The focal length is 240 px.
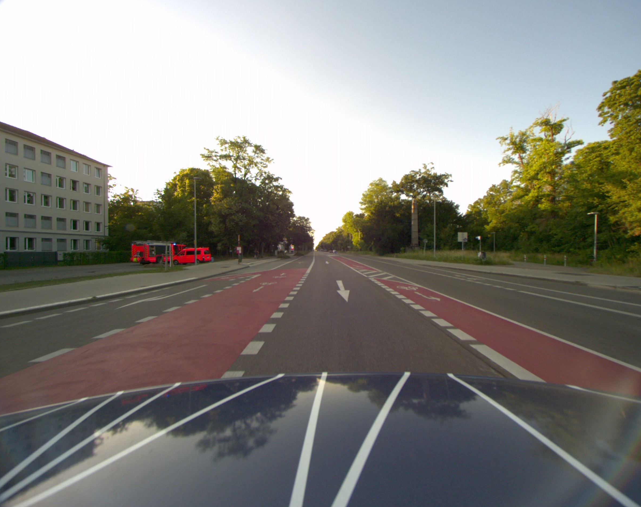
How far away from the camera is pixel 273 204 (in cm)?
4340

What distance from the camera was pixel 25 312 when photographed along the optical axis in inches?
299

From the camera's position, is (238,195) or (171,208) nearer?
(171,208)

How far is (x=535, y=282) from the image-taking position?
13.1m

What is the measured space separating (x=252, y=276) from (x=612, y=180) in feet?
96.2

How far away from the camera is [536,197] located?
3219 cm

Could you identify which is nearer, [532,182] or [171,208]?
[171,208]

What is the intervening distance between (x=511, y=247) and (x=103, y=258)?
219 ft

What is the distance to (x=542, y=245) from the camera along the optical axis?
107 feet

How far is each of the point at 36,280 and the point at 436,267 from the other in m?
31.1

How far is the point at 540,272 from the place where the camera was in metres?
16.2

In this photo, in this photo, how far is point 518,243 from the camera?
1610 inches

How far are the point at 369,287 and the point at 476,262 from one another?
18.6 meters

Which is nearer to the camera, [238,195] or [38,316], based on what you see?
[38,316]

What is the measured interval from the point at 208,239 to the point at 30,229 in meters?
23.1

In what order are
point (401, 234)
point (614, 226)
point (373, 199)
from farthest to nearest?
1. point (373, 199)
2. point (401, 234)
3. point (614, 226)

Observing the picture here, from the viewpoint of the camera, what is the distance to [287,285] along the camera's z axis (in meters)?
11.7

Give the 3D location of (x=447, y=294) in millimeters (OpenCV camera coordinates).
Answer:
(4684, 1510, 8916)

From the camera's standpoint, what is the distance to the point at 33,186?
35.2m

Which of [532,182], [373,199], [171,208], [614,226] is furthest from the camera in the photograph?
[373,199]

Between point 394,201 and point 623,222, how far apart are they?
39719 mm

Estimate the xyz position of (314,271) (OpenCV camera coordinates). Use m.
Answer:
(-0.41, 1.36, 18.68)

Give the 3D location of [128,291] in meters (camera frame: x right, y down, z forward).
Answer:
(-8.45, 1.69, 10.99)
